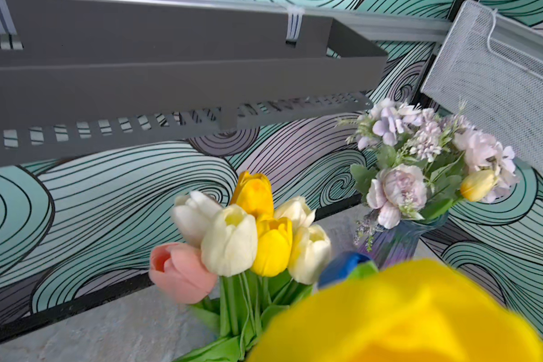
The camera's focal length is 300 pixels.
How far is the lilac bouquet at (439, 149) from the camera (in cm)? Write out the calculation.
Real span ≈ 19.8 cm
Opposite edges: (353, 176), (491, 134)
Apparent span = √((491 - 353)² + (176 - 134)²) = 144 px
Distance = focal length · real span / apparent span = 300 · 19.8 / 144 = 41.2 cm
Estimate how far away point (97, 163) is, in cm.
39.2
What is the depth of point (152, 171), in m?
0.444
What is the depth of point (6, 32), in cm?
24.3
